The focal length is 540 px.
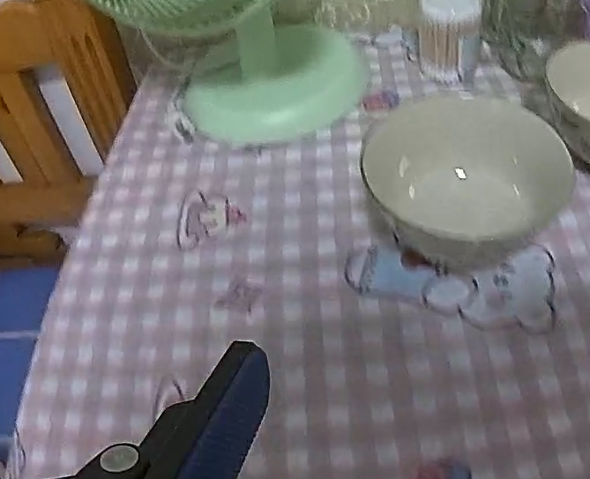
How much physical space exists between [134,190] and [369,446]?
0.907ft

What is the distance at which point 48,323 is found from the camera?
0.366 meters

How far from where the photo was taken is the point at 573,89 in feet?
1.197

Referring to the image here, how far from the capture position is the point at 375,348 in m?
0.314

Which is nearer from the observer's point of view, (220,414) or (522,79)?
(220,414)

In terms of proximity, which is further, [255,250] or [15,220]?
[15,220]

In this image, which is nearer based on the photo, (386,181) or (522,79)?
(386,181)

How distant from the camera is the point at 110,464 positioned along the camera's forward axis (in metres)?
0.083

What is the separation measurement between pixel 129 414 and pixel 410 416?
169mm

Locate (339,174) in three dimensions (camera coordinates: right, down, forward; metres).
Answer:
(0.033, -0.049, 0.409)

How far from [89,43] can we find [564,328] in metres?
0.531

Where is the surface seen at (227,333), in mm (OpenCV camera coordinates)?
(-44, 59, 338)

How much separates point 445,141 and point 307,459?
0.217 meters

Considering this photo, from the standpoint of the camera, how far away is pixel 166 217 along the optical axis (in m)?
0.410

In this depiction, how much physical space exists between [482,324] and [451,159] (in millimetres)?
112

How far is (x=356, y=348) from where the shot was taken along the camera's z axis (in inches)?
12.46

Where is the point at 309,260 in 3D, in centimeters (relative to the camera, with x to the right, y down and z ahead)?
(1.0, 1.4, 36.3)

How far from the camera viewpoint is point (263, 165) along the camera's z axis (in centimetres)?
43.0

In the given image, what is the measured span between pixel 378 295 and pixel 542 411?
0.123m

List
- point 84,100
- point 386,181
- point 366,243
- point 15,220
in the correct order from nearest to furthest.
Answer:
point 386,181 < point 366,243 < point 84,100 < point 15,220

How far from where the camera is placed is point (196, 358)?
331 millimetres

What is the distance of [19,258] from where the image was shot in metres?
0.881

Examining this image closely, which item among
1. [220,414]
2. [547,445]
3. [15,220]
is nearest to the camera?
[220,414]
